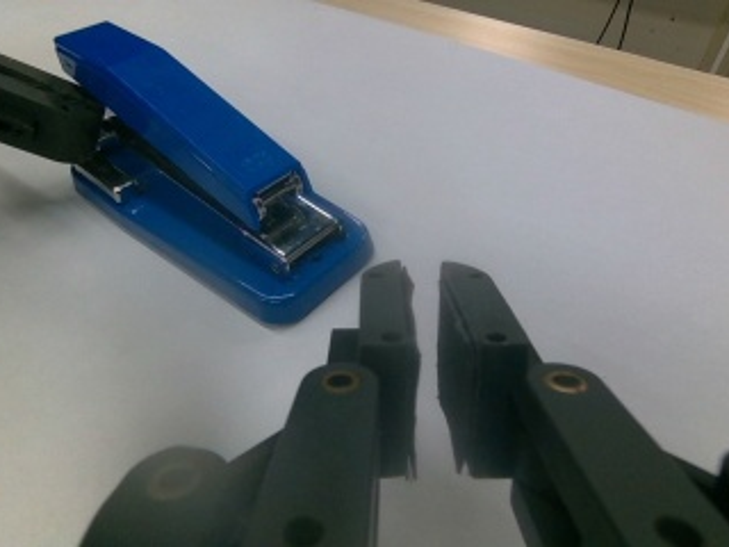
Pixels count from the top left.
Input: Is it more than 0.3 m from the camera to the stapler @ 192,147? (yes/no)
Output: no
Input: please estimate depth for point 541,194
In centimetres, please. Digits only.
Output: 19.6
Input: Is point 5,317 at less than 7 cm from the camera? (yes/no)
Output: no
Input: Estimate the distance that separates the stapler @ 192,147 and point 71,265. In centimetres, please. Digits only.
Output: 6.8
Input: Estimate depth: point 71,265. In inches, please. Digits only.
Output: 7.1
